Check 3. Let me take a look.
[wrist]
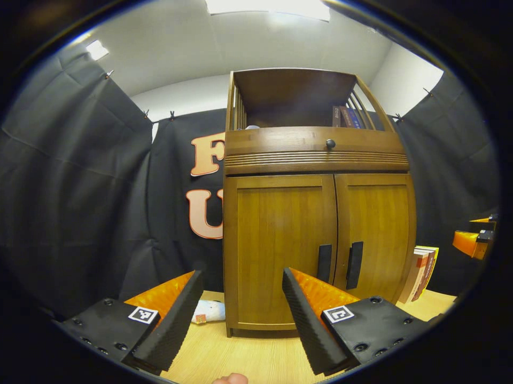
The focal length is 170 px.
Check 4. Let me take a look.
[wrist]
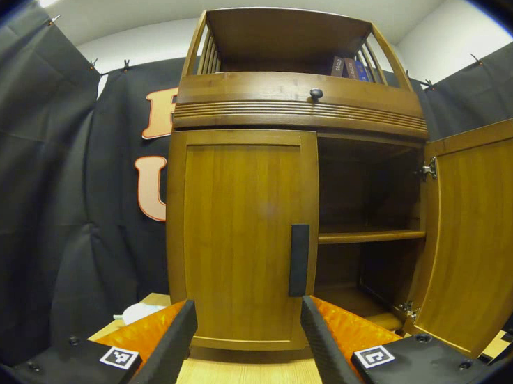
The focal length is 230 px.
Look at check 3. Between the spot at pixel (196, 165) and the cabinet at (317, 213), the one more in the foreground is the cabinet at (317, 213).
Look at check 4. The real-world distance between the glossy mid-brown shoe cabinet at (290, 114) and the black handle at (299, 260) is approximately 31.0 centimeters.
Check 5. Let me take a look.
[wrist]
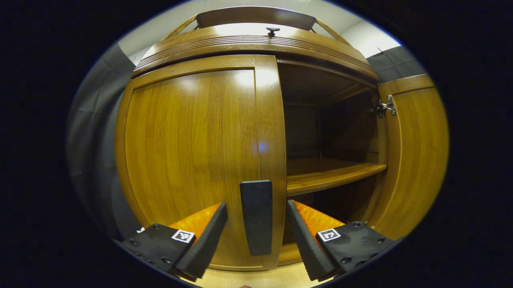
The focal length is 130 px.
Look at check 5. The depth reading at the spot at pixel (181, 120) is 13.9 centimeters.
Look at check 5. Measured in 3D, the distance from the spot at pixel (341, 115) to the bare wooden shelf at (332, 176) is 30.7 centimeters.
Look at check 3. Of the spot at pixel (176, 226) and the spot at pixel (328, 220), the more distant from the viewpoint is the spot at pixel (176, 226).
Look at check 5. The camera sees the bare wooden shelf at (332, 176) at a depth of 18.1 centimeters.
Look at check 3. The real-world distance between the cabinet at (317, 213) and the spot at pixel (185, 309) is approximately 37.2 centimeters.
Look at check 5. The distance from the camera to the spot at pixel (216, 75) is 14.3 centimeters.
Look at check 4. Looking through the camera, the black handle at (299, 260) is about 35.8 centimeters away.
